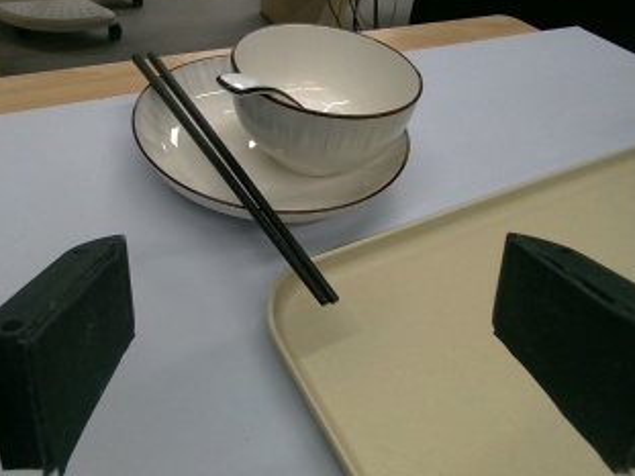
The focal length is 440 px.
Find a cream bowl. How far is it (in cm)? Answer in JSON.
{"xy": [356, 82], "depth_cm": 30.2}
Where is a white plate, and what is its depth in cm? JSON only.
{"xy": [305, 197], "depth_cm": 27.6}
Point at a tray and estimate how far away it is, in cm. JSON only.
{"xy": [431, 407], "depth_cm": 19.7}
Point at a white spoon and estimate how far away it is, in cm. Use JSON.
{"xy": [241, 84], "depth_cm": 20.7}
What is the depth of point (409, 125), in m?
0.362
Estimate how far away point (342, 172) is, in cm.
27.5
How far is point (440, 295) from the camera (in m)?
0.241
